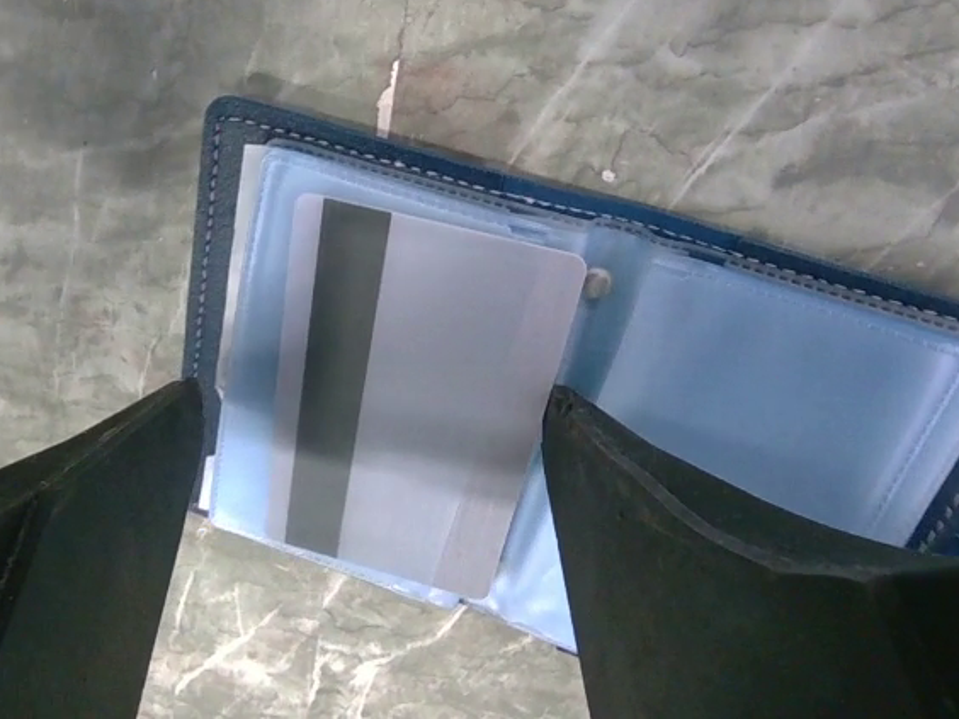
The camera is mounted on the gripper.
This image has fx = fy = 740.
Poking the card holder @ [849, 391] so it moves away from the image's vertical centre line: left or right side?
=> left
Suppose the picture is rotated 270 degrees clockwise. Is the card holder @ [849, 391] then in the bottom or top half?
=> top
